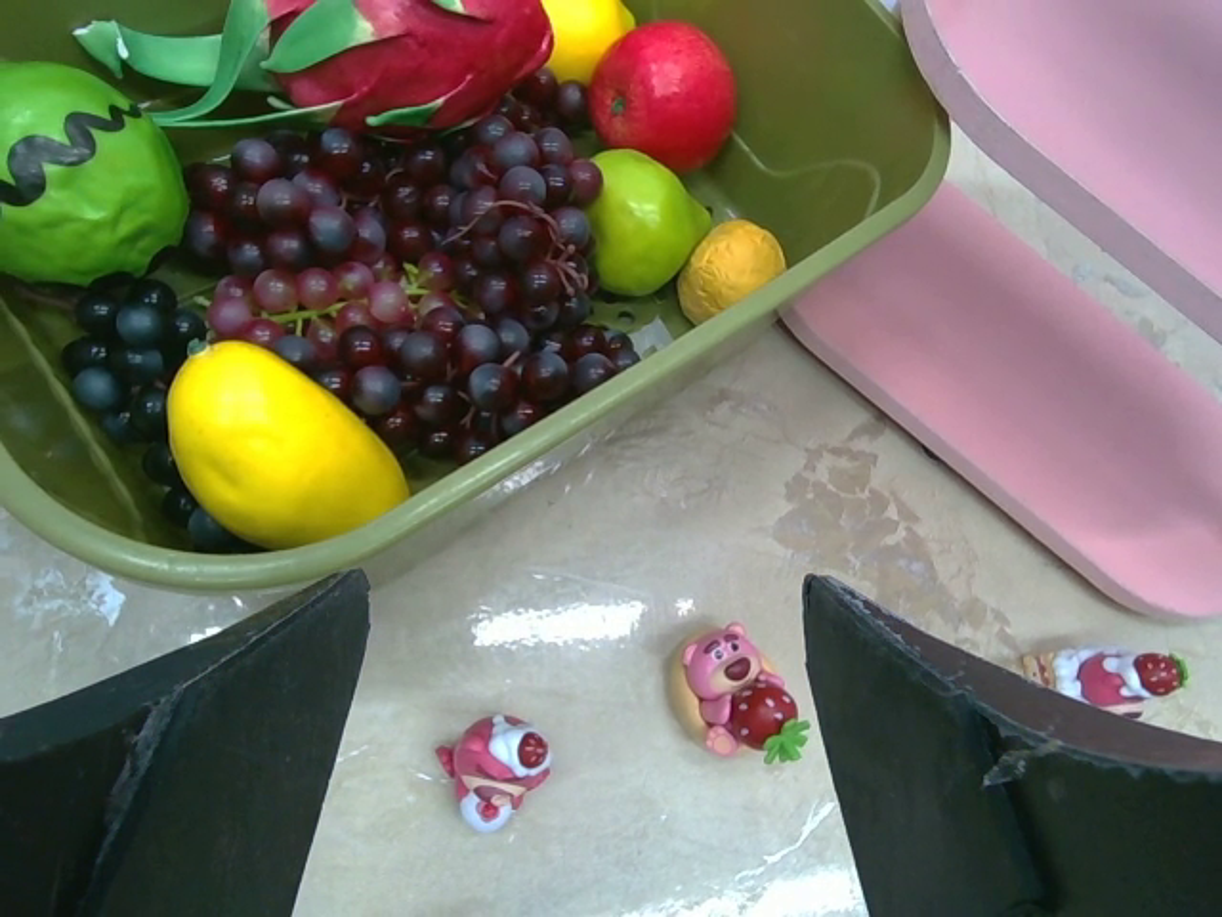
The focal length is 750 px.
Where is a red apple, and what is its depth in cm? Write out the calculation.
Position in the image: (663, 100)
Endpoints: (599, 65), (734, 118)
Size in the image = sqrt((734 - 599)^2 + (118 - 65)^2) = 145 px
True size ≈ 7.7 cm
Depth = focal length * true size / size in the image = 750 * 7.7 / 145 = 39.8 cm
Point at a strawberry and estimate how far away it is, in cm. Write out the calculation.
Position in the image: (766, 725)
Endpoints: (733, 695), (802, 744)
Size in the image = sqrt((802 - 733)^2 + (744 - 695)^2) = 85 px
True size ≈ 3.7 cm
Depth = focal length * true size / size in the image = 750 * 3.7 / 85 = 32.6 cm
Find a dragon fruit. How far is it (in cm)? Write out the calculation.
Position in the image: (392, 67)
Endpoints: (109, 68), (535, 68)
Size in the image = 535 - 109 = 426 px
True size ≈ 18.2 cm
Depth = focal length * true size / size in the image = 750 * 18.2 / 426 = 32.0 cm
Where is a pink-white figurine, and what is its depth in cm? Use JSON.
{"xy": [499, 763], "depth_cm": 29.3}
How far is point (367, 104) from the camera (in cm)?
32.1
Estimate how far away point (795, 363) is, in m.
0.463
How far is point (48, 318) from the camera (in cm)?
31.1
